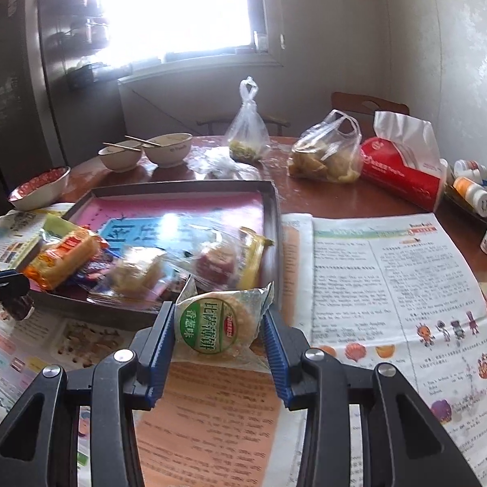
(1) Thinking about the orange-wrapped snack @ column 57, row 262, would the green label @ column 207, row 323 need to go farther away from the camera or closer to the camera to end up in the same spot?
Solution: farther
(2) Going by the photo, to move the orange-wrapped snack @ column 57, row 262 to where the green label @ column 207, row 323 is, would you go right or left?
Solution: right
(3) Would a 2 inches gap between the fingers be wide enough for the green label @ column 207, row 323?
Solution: yes
